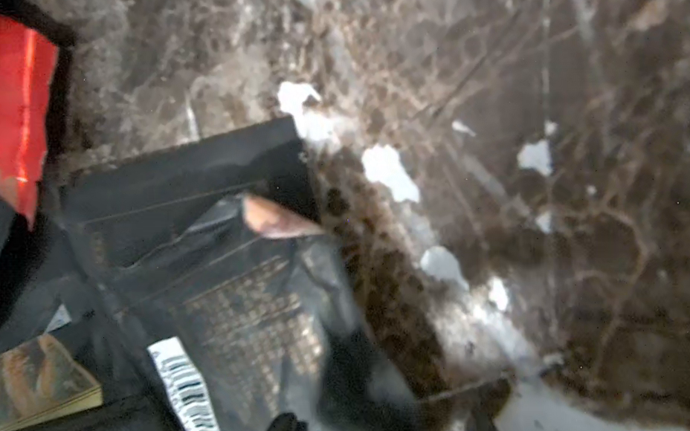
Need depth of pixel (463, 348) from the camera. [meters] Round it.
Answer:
0.10
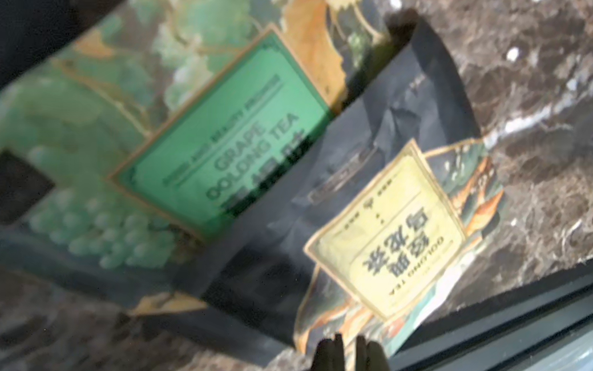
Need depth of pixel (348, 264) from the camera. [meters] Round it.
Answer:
0.10
